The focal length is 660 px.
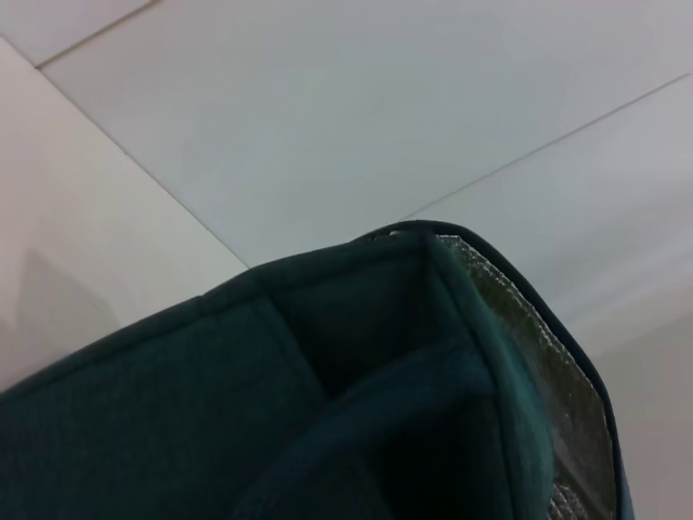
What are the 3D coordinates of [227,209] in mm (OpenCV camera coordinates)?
(-100, -48, 587)

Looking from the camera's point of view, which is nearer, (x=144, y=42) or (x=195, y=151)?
(x=144, y=42)

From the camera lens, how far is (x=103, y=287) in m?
0.366

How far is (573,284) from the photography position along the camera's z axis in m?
1.087

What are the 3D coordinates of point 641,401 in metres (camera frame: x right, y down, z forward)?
(0.714, 0.327, 1.578)

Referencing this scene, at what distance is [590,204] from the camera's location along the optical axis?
85.1 centimetres

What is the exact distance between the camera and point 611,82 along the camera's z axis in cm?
63.6

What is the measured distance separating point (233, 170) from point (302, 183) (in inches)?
2.84

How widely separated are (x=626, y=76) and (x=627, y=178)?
22.1 cm

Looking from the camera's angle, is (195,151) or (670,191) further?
(670,191)

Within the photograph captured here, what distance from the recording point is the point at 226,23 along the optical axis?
42.4 cm

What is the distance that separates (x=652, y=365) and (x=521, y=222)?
97.4 centimetres

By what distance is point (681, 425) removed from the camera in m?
1.544

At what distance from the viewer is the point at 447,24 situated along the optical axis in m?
0.493

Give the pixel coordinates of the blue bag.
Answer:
[272,412]

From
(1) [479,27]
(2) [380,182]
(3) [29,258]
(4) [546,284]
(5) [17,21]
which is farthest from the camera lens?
(4) [546,284]

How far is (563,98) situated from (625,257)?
0.529 meters

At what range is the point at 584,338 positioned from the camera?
4.609ft
